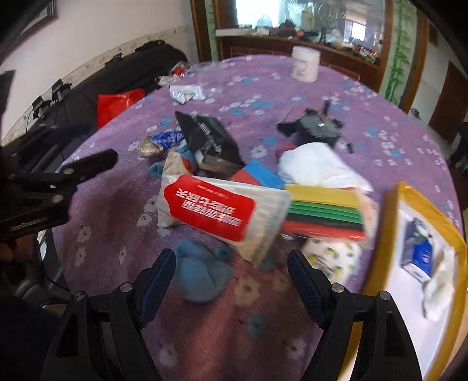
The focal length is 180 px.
Toward the white cloth @ (312,164), the red label @ (205,207) needs a camera-frame move of 4.1 in to the right, 1.7 in up and 0.6 in forward.
To get to the spot where the blue cloth @ (204,273) is, the red label @ (205,207) should go, by the camera's axes, 0.1 in to the left, 2.5 in down and 0.2 in forward.
